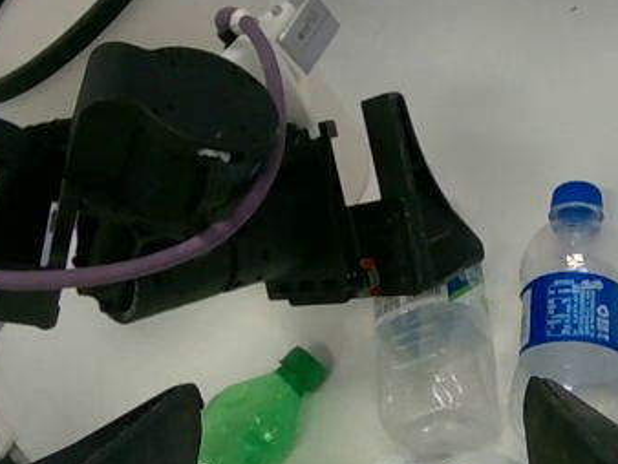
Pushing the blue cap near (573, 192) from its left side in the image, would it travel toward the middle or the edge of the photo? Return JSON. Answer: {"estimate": "the edge"}
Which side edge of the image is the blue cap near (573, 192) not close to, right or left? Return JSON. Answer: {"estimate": "left"}
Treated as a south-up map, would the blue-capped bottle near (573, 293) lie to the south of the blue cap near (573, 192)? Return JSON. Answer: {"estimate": "no"}
